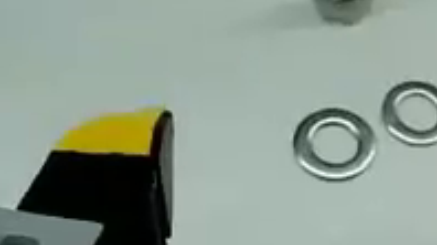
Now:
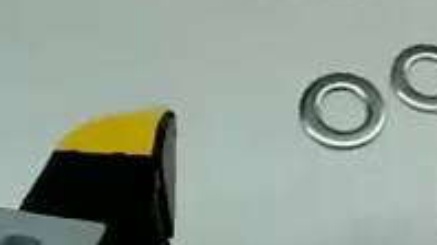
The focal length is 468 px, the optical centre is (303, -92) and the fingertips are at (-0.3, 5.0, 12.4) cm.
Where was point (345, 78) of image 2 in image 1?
[336, 113]
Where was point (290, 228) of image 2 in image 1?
out of view
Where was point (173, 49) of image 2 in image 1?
[172, 80]
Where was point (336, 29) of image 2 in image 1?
[329, 66]
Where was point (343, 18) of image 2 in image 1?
[336, 55]
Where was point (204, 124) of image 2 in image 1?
[202, 148]
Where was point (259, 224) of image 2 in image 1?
out of view
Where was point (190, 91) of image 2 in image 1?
[189, 120]
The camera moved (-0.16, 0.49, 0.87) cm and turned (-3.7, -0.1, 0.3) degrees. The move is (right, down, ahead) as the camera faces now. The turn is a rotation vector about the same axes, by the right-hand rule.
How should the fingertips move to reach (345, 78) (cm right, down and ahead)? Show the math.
Same point in image 1: (336, 113)
Lens distortion: too large to triangulate
Depth by eye ~ 20.1 cm
Right of the camera ~ 1.9 cm
Down from the camera ~ 7.7 cm
From the fingertips = (right, down, depth) - fingertips = (1.9, 7.7, 20.1) - (-0.3, 5.0, 12.4) = (2.2, 2.7, 7.7) cm
If I closed now, would that point be between the fingertips? no
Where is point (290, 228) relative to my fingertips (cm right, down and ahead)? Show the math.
Same point in image 1: out of view, so can't triangulate
Depth by eye ~ 14.5 cm
Right of the camera ~ -0.5 cm
Down from the camera ~ 11.9 cm
From the fingertips = (right, down, depth) - fingertips = (-0.5, 11.9, 14.5) - (-0.3, 5.0, 12.4) = (-0.2, 6.9, 2.1) cm
If I closed now, would that point be between the fingertips? no
